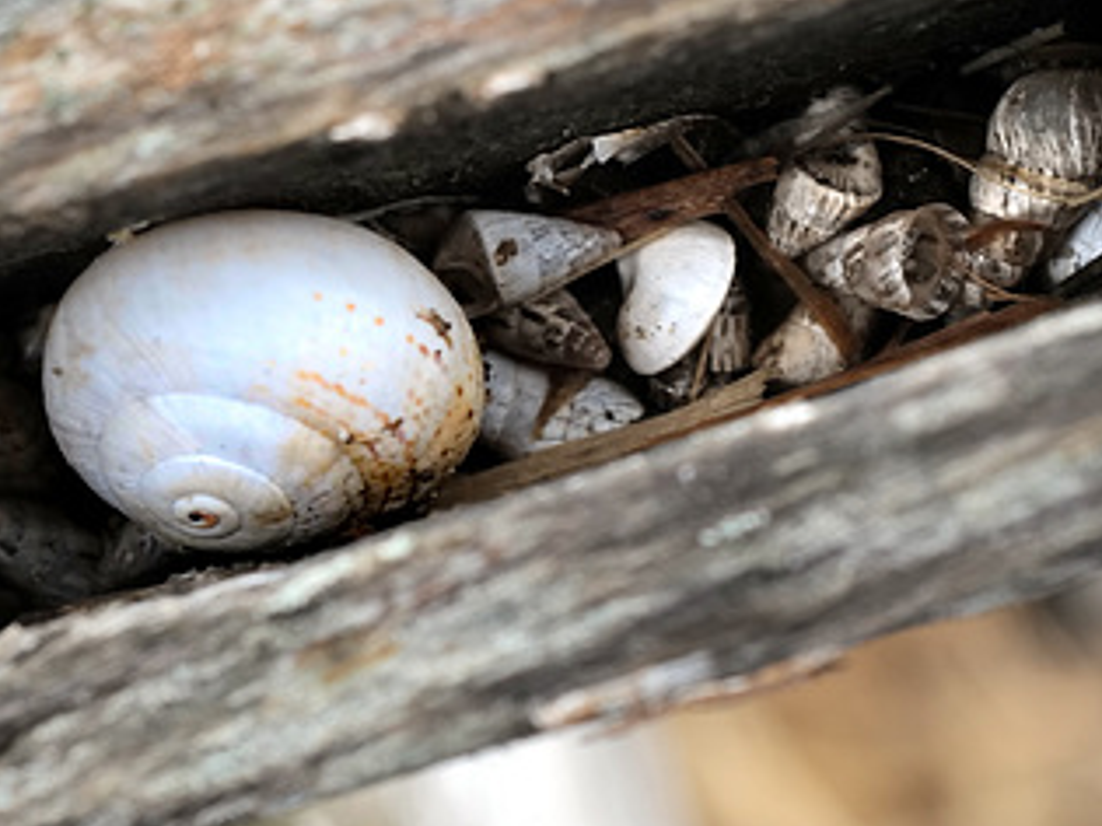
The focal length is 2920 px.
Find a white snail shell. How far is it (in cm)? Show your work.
Position in the image: (260, 379)
Opposite edges: (43, 379), (481, 376)
Apparent span = √((481 - 43)² + (379 - 376)²) = 438 px
Actual span ≈ 2.6 cm
Depth = focal length · actual span / apparent span = 2920 · 2.6 / 438 = 17.3 cm
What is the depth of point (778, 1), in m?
0.16
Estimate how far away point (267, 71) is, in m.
0.16
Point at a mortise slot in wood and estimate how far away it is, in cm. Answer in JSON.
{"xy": [729, 85], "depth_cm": 17.3}
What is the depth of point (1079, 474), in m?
0.16
